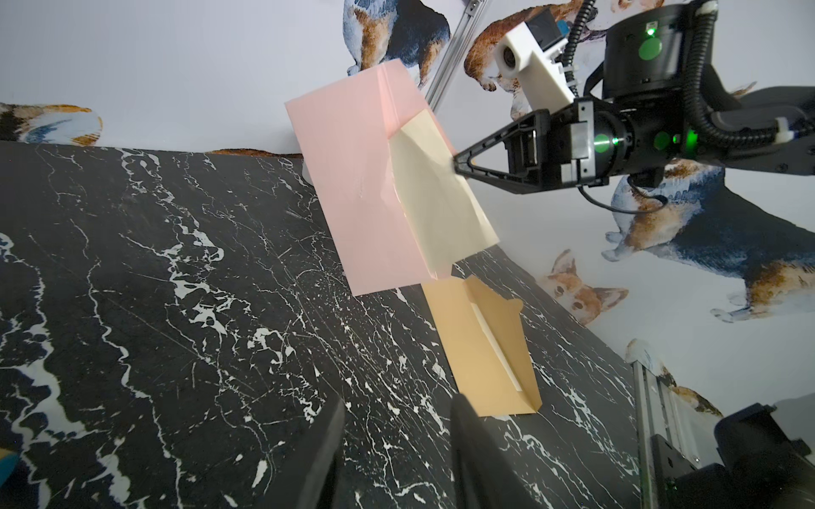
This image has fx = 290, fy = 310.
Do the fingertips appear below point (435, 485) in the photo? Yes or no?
No.
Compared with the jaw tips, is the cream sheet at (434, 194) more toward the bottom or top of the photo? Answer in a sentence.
The cream sheet at (434, 194) is closer to the top edge than the jaw tips.
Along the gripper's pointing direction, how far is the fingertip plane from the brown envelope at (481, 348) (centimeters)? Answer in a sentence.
To be level with the brown envelope at (481, 348), the gripper must still advance 23.2 centimeters.
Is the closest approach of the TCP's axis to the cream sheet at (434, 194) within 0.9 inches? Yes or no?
no
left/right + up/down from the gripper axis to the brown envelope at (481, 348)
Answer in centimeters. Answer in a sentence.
The in-plane displacement from the gripper axis to the brown envelope at (481, 348) amounts to 11.5 centimeters to the right and 20.8 centimeters down.
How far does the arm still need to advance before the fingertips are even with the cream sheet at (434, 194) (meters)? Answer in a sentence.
The along-axis distance from the fingertips to the cream sheet at (434, 194) works out to 0.188 meters.
